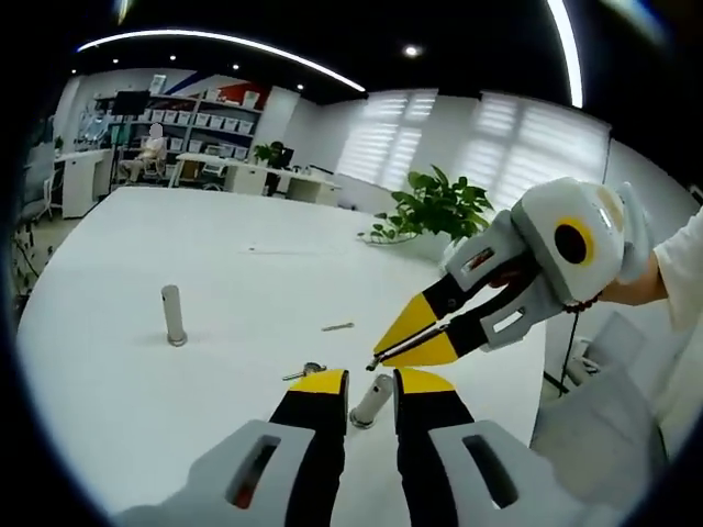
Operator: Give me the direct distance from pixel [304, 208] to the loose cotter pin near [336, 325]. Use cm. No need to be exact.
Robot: Approximately 80 centimetres.
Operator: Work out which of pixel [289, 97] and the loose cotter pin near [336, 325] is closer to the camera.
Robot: Closer: the loose cotter pin near [336, 325]
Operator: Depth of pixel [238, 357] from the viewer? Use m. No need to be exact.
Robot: Roughly 0.21 metres from the viewpoint.
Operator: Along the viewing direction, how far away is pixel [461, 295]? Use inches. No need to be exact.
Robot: Pixel [461, 295] sits about 5 inches away.
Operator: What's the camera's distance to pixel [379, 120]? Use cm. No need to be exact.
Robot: 345 centimetres from the camera.
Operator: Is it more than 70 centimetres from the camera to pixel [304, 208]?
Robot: Yes
